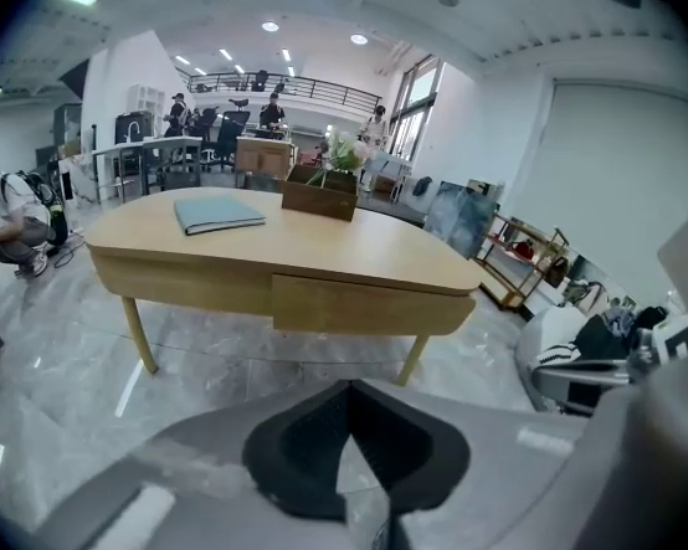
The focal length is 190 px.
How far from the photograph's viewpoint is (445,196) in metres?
1.75

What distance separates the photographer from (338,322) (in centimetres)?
31.3

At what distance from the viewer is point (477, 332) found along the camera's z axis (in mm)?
943

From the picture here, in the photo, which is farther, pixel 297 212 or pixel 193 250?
pixel 297 212

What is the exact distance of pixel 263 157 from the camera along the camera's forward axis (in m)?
1.79

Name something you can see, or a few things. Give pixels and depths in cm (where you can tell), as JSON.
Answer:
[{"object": "metal shelf", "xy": [518, 260]}, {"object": "wooden planter box", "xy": [319, 194], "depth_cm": 45.3}, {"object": "crouching person", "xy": [10, 225]}, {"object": "wooden coffee table", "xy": [314, 255], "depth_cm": 28.2}, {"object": "grey-blue book", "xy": [216, 215], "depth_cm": 30.6}]

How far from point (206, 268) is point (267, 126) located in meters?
4.28

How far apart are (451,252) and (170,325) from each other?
0.99 m

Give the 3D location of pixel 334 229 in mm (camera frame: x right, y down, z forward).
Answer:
(-20, -102, 410)

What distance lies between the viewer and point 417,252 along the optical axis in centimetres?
41.2

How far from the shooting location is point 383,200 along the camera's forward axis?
2.97m

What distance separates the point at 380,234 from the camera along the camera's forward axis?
18.26 inches

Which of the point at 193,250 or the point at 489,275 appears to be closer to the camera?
the point at 193,250

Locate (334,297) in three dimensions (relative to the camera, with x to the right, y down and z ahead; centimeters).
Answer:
(-1.4, 3.4, 28.1)

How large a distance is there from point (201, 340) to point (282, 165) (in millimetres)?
2005

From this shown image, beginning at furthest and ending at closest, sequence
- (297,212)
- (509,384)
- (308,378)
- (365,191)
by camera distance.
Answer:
1. (365,191)
2. (509,384)
3. (308,378)
4. (297,212)

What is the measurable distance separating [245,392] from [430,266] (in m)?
0.59

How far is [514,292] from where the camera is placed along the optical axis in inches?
47.31
